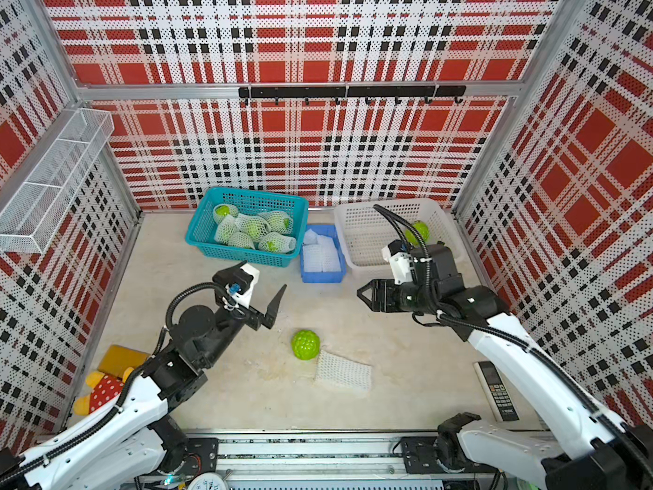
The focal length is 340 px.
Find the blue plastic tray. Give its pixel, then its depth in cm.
(329, 230), 112.4 cm
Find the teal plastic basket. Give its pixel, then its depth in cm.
(201, 228), 110.2 cm
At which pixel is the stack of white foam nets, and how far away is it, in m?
(320, 254), 1.058 m
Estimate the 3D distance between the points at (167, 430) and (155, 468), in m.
0.062
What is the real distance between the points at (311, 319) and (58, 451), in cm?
63.3
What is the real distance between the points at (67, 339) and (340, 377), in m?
0.711
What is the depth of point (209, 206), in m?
1.158
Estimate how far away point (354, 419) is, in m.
0.806
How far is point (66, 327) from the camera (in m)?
0.895
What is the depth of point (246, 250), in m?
1.042
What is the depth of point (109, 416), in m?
0.478
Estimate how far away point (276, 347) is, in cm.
91.3
